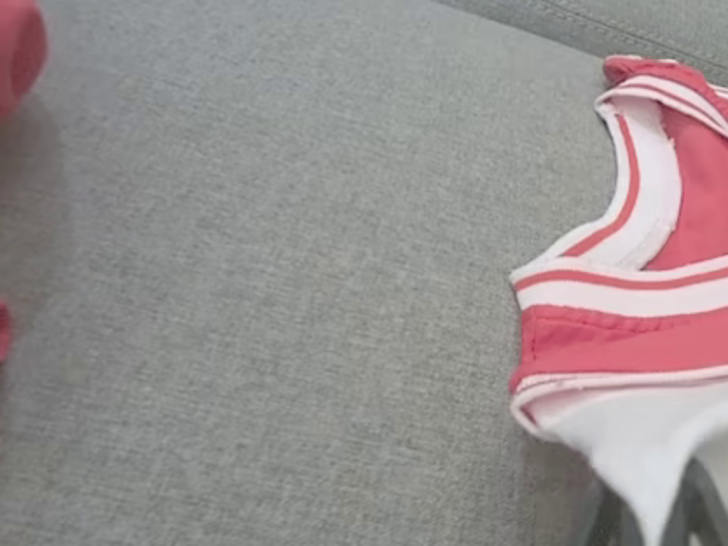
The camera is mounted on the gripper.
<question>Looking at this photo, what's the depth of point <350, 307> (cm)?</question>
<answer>21.9</answer>
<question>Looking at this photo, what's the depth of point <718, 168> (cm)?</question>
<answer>29.1</answer>
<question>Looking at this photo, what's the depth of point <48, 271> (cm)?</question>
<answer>21.7</answer>
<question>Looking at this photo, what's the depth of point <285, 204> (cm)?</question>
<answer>24.7</answer>
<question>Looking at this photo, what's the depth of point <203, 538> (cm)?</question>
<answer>16.9</answer>
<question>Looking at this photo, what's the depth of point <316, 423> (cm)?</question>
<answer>19.1</answer>
